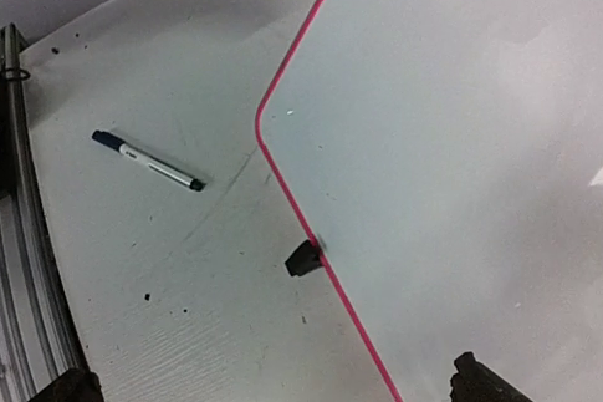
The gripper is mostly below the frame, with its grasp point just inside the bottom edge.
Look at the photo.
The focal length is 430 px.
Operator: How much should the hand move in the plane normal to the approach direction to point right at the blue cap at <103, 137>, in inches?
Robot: left: 7.1, then down: 2.4
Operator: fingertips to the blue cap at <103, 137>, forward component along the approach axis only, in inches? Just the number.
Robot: 13.4
